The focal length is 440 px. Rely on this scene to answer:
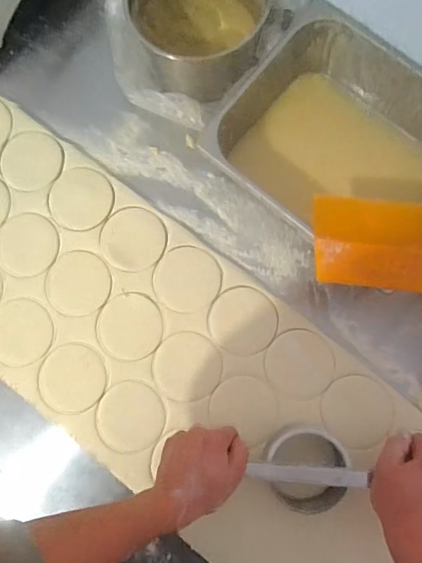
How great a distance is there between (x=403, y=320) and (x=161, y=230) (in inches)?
14.77

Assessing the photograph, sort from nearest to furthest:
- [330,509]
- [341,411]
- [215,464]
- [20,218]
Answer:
[215,464]
[330,509]
[341,411]
[20,218]

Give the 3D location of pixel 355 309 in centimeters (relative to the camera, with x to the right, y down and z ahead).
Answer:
(20.8, 4.3, 64.9)

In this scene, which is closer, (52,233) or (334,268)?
(334,268)

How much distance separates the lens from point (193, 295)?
2.129ft

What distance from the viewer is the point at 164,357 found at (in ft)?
2.078

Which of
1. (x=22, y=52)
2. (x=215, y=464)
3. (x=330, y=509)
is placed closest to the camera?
(x=215, y=464)

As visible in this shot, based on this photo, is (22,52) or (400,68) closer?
(400,68)

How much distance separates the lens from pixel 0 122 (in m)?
0.703

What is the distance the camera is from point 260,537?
1.905 feet

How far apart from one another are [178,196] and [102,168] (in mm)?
126

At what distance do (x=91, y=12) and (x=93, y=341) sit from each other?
590 millimetres

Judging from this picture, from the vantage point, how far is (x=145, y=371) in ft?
2.070

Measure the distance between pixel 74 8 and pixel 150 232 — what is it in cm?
44.3

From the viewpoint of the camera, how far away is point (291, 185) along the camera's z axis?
0.720 m

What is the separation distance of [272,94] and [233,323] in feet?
1.123

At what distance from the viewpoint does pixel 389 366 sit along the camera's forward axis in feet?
2.083

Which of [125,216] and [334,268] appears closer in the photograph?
[334,268]

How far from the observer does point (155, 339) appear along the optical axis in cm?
64.0

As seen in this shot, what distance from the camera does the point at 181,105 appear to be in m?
0.675

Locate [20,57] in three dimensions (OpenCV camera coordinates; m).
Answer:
(-0.326, -0.380, 0.771)

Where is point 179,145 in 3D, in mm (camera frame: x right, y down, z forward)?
(-51, -211, 711)

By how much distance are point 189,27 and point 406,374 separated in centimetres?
61.6
